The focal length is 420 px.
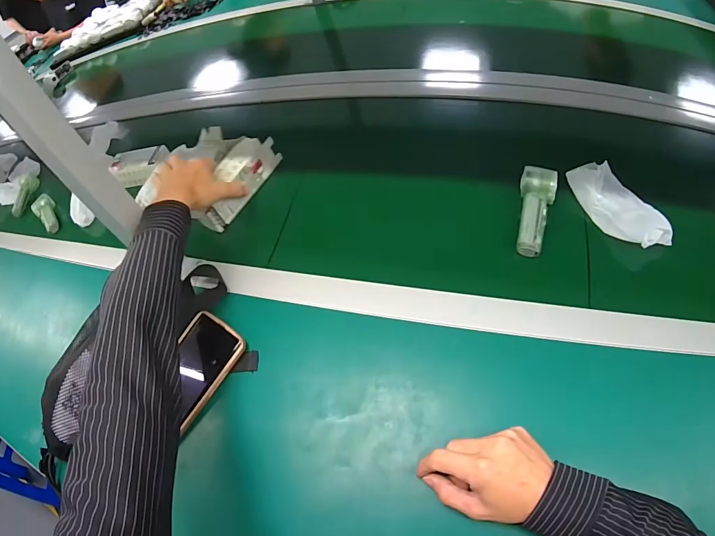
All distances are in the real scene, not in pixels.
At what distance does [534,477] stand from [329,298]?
29.2 cm

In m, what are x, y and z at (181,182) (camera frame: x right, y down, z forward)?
(-0.216, -0.107, 0.486)

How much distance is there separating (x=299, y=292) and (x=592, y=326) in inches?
13.25

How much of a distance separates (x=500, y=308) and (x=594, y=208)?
7.47 inches

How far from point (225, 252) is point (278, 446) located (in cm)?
28.8

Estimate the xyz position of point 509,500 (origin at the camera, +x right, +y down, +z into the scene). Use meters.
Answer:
(0.133, 0.193, 0.301)

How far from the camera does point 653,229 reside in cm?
42.2

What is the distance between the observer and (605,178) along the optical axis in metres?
0.493

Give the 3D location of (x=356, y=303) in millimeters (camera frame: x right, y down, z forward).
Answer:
(-1, 39, 466)

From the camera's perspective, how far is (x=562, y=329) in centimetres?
40.5

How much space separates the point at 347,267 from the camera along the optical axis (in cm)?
51.8

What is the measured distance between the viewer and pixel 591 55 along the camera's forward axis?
1.294 m

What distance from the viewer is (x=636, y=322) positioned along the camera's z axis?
0.402m

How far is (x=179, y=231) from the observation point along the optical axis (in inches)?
16.74

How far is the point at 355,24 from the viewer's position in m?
1.041

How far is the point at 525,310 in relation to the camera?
43.3 centimetres

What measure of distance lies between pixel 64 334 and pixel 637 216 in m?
0.839
